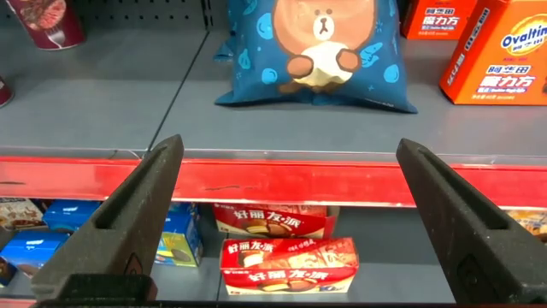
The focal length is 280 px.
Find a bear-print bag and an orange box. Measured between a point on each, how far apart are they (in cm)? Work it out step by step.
Bear-print bag: pixel (318, 56), depth ≈ 23.7 cm
Orange box: pixel (494, 75), depth ≈ 25.3 cm
Gap in the image plane ≈ 16.3 cm
Depth gap = 25.3 - 23.7 = 1.6 cm
Distance = √(gap in the image plane² + depth gap²) = √(16.3² + 1.6²) = 16.4 cm
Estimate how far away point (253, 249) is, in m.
0.491
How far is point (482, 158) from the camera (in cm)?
22.3
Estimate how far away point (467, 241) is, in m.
0.079
